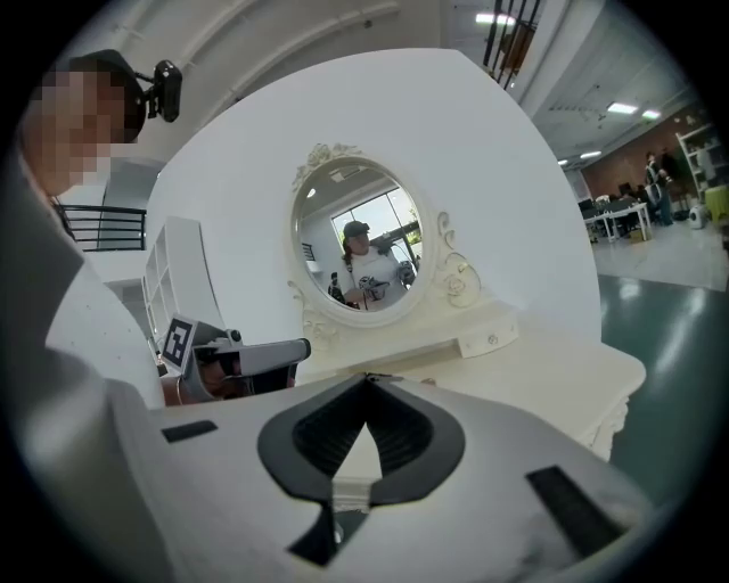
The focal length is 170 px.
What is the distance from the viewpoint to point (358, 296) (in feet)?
2.034

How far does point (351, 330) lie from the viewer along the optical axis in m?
0.605

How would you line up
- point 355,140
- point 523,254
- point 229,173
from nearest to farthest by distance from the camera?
point 523,254
point 355,140
point 229,173

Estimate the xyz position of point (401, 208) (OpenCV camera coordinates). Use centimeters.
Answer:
(12.1, -26.8, 54.4)

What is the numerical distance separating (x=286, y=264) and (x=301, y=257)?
85 millimetres

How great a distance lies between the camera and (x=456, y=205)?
47.0 cm

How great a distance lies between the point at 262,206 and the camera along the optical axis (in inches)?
26.76

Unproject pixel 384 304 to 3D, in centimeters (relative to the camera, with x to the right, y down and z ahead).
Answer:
(6.6, 5.8, 59.5)

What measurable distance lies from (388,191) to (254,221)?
63.0cm

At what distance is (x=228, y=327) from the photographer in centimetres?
88.2

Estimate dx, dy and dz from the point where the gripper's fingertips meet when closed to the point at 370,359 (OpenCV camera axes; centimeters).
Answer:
(2.2, 15.4, 37.0)

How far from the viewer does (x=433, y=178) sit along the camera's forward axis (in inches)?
18.66

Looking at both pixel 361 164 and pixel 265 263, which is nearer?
pixel 361 164

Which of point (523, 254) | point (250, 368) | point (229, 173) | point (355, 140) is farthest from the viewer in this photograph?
point (229, 173)

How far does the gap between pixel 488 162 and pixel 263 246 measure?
0.947 metres

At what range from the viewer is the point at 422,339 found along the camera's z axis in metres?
0.465

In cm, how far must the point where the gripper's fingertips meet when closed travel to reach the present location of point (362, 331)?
49.8

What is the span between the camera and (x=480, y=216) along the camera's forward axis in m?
0.457

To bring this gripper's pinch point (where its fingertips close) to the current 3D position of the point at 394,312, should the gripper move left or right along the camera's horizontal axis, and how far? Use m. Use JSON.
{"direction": "right", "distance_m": 0.102}

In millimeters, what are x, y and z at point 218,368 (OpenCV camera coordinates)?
(-174, 95, 154)

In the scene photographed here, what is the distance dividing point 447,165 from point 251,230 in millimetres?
867

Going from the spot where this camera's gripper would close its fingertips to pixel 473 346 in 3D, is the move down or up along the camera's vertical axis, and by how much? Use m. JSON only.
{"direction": "down", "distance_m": 0.103}

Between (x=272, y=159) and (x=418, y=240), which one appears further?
(x=272, y=159)

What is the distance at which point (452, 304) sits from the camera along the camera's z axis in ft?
1.667

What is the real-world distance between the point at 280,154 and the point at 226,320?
97.4 centimetres

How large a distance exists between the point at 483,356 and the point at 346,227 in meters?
0.604
